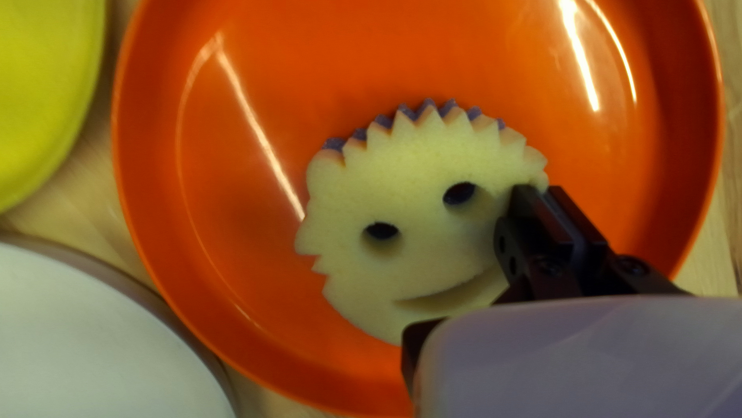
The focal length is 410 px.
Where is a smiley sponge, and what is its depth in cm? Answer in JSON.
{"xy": [405, 220], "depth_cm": 15.9}
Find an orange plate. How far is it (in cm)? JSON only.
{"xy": [231, 116], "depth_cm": 18.4}
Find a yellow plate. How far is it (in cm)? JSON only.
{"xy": [40, 88], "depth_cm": 17.8}
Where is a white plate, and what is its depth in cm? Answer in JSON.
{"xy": [75, 348], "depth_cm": 23.9}
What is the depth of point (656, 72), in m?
0.172
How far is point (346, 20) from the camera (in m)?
0.168
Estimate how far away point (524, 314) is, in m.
0.077
